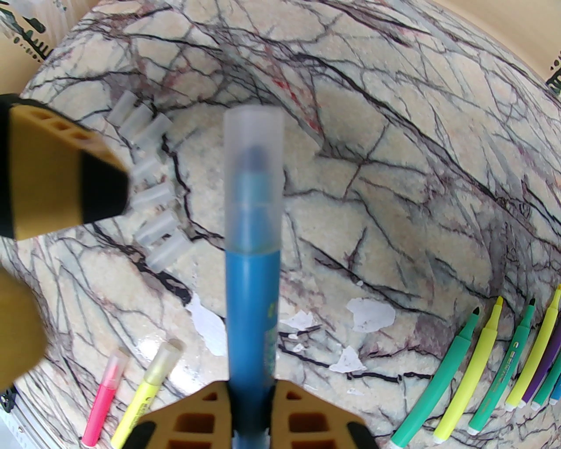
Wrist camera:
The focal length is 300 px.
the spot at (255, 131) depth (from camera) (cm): 6.7
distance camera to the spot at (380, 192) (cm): 19.9
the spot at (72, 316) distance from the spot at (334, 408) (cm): 25.6
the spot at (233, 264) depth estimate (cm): 7.3
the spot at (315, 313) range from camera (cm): 19.2
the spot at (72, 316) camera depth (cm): 23.1
